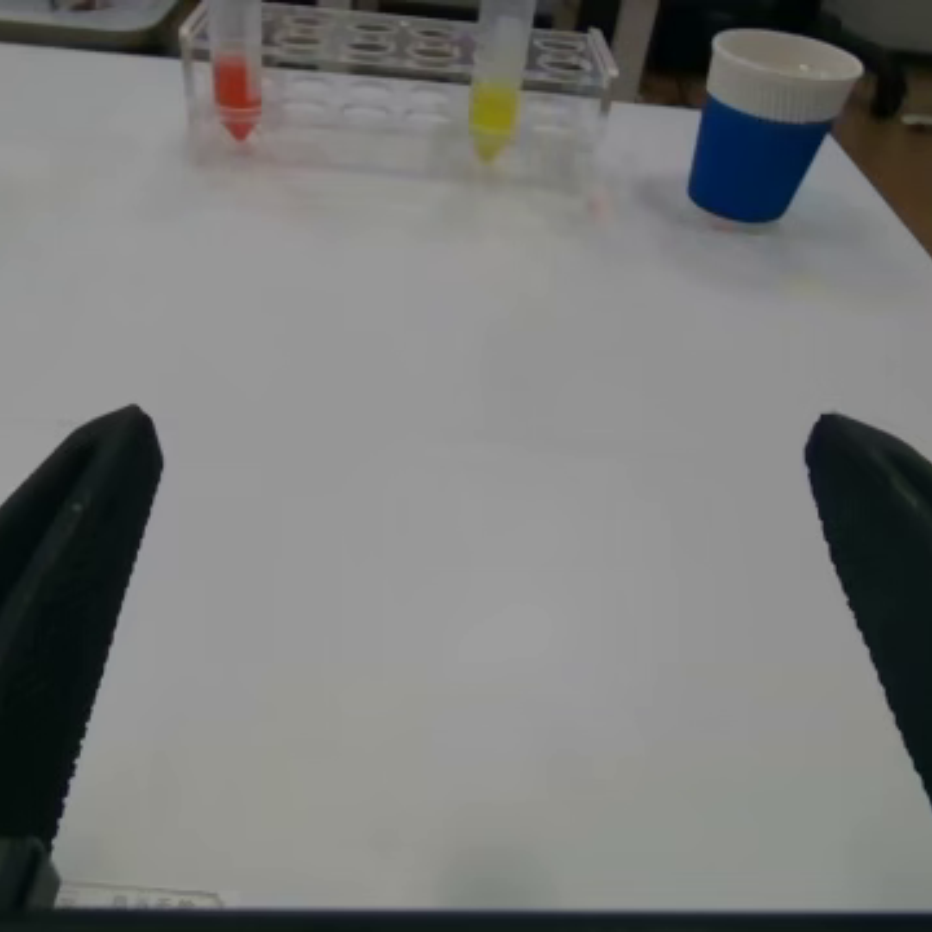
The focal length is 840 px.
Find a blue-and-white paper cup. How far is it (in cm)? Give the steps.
Position in the image: (780, 76)
Edges: (703, 117), (822, 138)
Size in the image = √((822 − 703)² + (138 − 117)²) = 121 px
Actual size ≈ 6.4 cm
Depth = focal length × actual size / size in the image = 840 × 6.4 / 121 = 44.4 cm
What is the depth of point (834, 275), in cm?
46.3
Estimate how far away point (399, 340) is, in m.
0.388
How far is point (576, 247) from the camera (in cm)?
46.3
